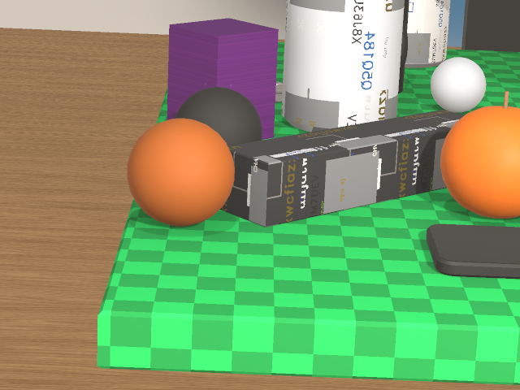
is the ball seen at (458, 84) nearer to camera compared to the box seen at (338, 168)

No.

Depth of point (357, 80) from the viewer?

Roughly 105.7 cm.

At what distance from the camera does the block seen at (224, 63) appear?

Roughly 101.0 cm.

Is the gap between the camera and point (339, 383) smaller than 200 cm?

No.

